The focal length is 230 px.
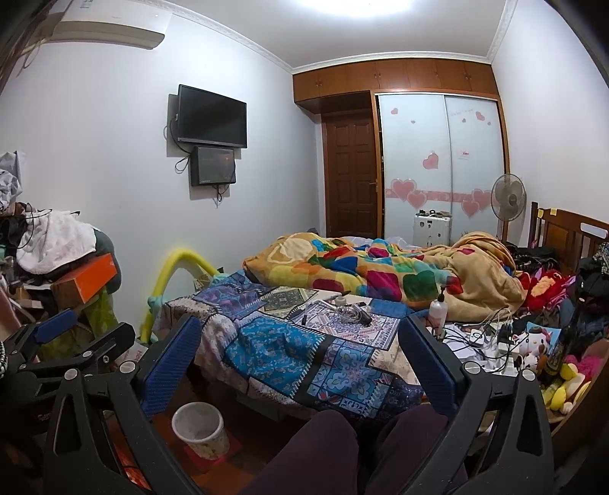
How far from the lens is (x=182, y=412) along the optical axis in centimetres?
62.1

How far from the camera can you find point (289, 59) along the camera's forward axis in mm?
2146

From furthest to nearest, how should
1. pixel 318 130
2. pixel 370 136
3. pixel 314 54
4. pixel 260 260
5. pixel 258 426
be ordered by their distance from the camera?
pixel 318 130 > pixel 370 136 > pixel 314 54 > pixel 260 260 > pixel 258 426

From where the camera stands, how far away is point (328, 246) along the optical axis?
4.654 ft

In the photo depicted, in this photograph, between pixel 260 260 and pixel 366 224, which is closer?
pixel 260 260

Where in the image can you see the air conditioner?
(110, 28)

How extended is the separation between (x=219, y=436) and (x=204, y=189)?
1.568m

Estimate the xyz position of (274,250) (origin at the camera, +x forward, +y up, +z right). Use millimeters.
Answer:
(1281, 12, -126)

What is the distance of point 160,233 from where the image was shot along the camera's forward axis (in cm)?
132.6

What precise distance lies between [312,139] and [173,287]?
272.7 cm

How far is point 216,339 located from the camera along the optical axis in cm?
67.9

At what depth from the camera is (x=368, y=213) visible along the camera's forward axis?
3.112m

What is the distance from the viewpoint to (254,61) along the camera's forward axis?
5.930ft

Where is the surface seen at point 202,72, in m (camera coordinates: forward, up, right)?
(1.336, 1.419, -0.746)

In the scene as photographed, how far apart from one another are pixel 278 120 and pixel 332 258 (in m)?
1.950

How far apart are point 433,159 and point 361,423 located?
2.484 meters

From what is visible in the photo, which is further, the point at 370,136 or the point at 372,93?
the point at 370,136

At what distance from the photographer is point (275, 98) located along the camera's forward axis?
2219 millimetres
